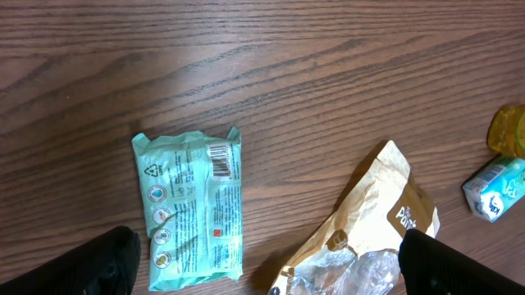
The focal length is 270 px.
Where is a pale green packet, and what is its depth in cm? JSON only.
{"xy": [189, 163], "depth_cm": 19.2}
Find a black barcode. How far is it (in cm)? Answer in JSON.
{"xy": [219, 150], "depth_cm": 20.1}
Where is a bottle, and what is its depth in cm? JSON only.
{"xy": [505, 140], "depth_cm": 30.7}
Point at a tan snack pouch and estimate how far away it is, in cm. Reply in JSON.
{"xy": [345, 263], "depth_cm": 25.8}
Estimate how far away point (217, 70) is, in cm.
20.6
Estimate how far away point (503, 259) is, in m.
0.40
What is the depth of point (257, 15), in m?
0.20
